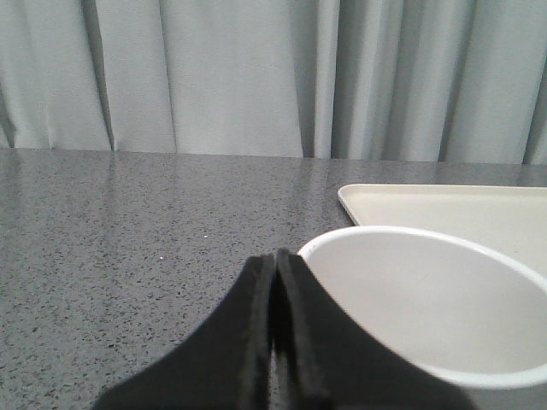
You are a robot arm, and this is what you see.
[request] Which is the more distant of point x=250, y=69 and point x=526, y=227?
[reply] Point x=250, y=69.
[request] Quick one: point x=447, y=392 or point x=389, y=92, which is farther out from the camera?
[reply] Point x=389, y=92.
[request] What's the z-distance of point x=367, y=97 from the camera? Round it.
[reply] 62 centimeters.
[request] Under 30 centimeters from the camera, point x=516, y=43? Yes or no?
[reply] No.
[request] Measure how far point x=447, y=392 and point x=250, y=69 are from each other. Round it.
[reply] 56 centimeters.
[request] distance from camera to point x=514, y=14? Round it.
[reply] 60 centimeters.
